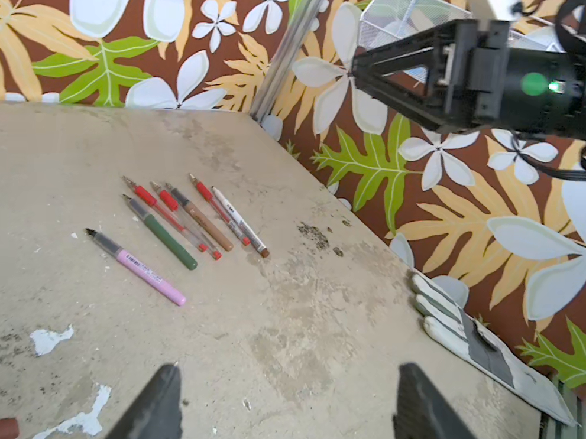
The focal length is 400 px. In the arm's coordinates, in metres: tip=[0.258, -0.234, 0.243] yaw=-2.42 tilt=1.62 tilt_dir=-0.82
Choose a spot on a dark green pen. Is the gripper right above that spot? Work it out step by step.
Dark green pen: at (175, 247)
Spot straight below the gripper: below the picture
Error right in the picture ≈ -0.034 m
Error up in the picture ≈ 0.303 m
Picture right, in the arm's axes = (cos(yaw), sin(yaw)) = (cos(-2.42), sin(-2.42)) = (-0.751, -0.661)
Picture up, in the arm's axes = (-sin(yaw), cos(yaw)) = (0.661, -0.751)
Move = error right × picture right + error up × picture up = -0.034 × (-0.751, -0.661) + 0.303 × (0.661, -0.751) = (0.226, -0.205) m
Goal = tip + move = (0.258, -0.234) + (0.226, -0.205) = (0.484, -0.439) m
Distance to move = √(0.226² + (-0.205)²) = 0.305 m
Lined up (within 0.02 m)? 0.305 ≥ 0.02, so no
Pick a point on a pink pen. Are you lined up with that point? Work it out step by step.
Pink pen: at (139, 269)
Spot straight below the gripper: below the picture
Error right in the picture ≈ -0.057 m
Error up in the picture ≈ 0.253 m
Picture right, in the arm's axes = (cos(yaw), sin(yaw)) = (cos(-2.42), sin(-2.42)) = (-0.751, -0.661)
Picture up, in the arm's axes = (-sin(yaw), cos(yaw)) = (0.661, -0.751)
Move = error right × picture right + error up × picture up = -0.057 × (-0.751, -0.661) + 0.253 × (0.661, -0.751) = (0.210, -0.152) m
Goal = tip + move = (0.258, -0.234) + (0.210, -0.152) = (0.468, -0.386) m
Distance to move = √(0.210² + (-0.152)²) = 0.259 m
Lined up (within 0.02 m)? 0.259 ≥ 0.02, so no
